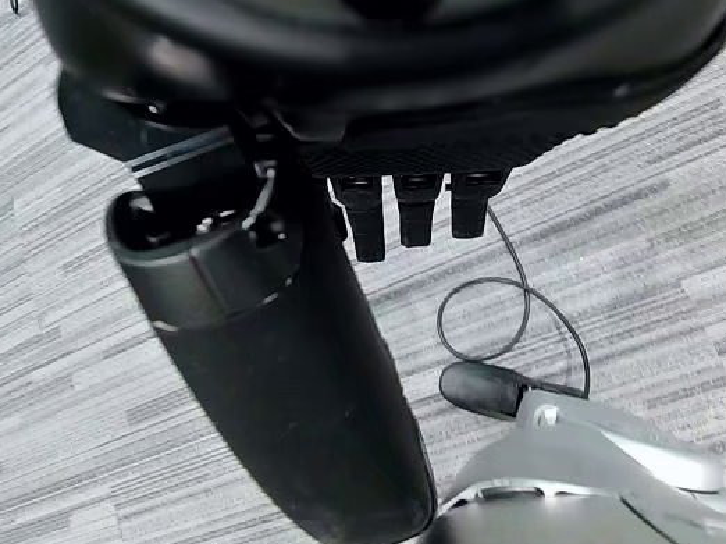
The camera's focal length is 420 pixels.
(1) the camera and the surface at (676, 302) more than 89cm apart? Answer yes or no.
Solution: no
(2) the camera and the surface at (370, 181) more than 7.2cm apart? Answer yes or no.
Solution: yes
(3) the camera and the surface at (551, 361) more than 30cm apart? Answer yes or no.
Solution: yes
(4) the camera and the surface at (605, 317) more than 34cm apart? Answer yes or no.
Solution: yes
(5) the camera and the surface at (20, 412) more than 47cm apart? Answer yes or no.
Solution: yes
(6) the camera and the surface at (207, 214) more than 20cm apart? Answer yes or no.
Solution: no
